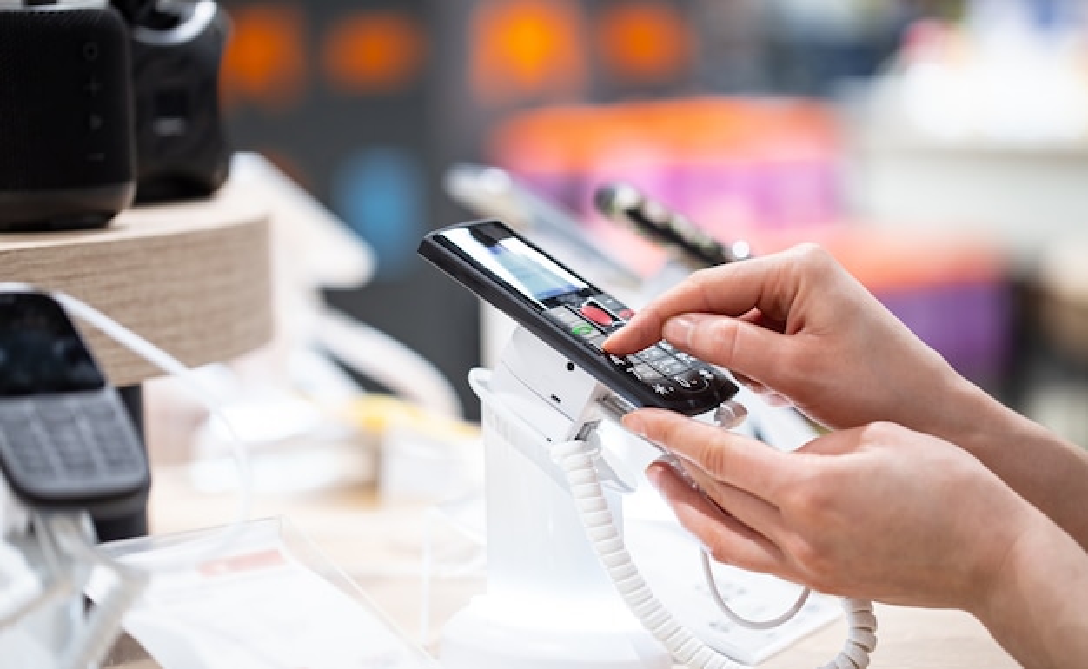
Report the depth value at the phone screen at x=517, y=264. 0.853 meters
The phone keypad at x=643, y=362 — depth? 0.828 meters
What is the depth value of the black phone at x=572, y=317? 0.834 meters
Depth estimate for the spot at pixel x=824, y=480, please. 0.770 meters
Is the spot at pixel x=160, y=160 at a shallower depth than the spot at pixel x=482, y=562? no
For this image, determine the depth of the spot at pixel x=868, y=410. 0.852 meters
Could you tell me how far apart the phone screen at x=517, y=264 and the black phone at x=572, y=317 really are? 0.033 meters
